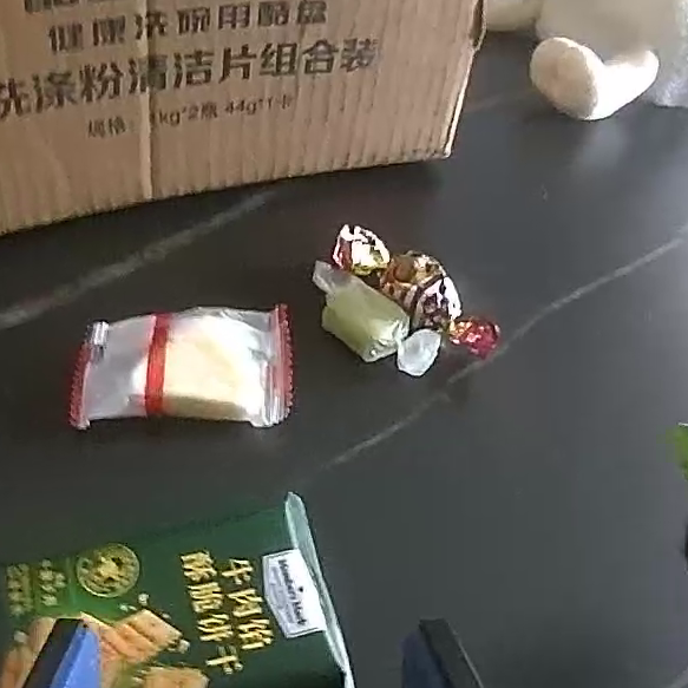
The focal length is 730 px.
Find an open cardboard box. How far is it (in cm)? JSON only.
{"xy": [143, 6], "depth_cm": 18.7}
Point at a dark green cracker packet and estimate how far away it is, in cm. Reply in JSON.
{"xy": [161, 620], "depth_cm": 15.6}
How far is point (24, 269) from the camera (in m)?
0.235
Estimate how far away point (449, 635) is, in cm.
11.1
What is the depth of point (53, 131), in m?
0.211
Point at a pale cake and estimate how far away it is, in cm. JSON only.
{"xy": [184, 366], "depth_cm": 19.9}
